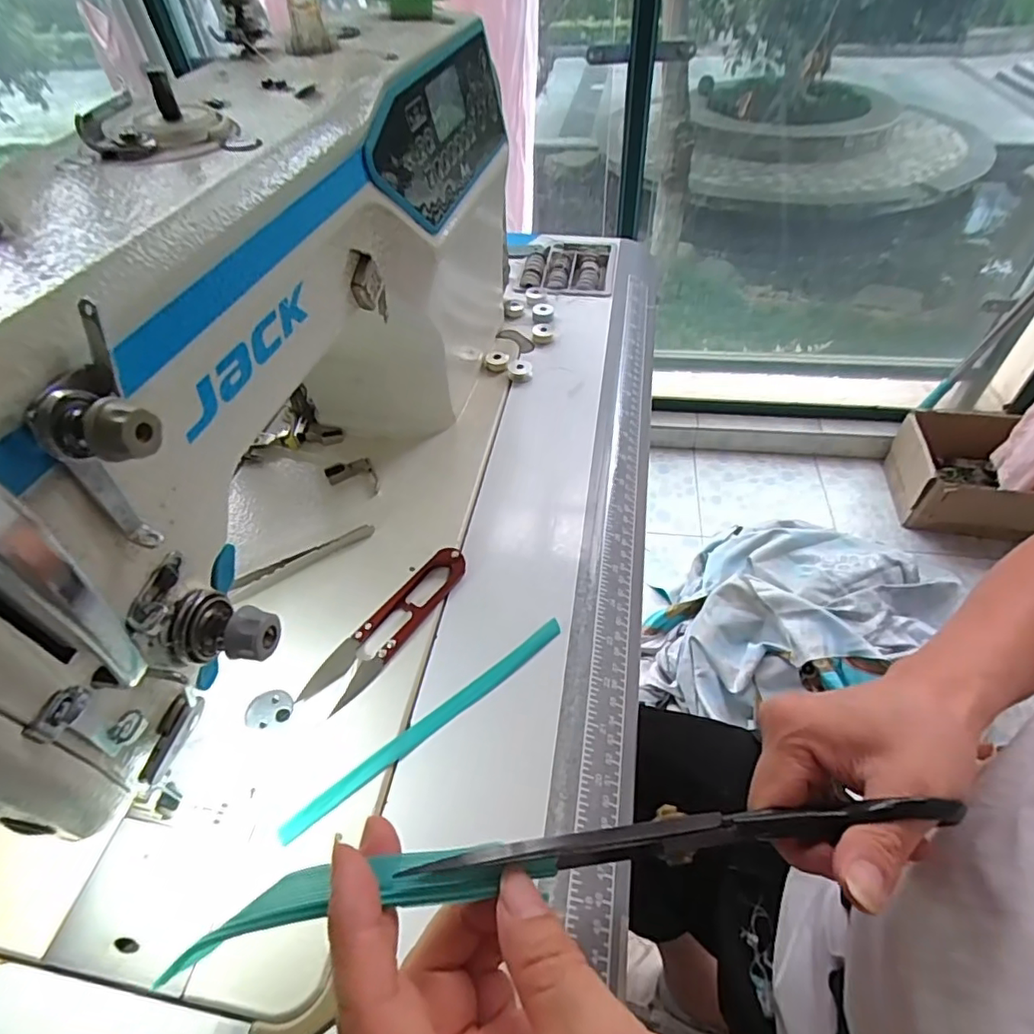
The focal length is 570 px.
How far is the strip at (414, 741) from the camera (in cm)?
29.0
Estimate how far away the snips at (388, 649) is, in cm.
32.3
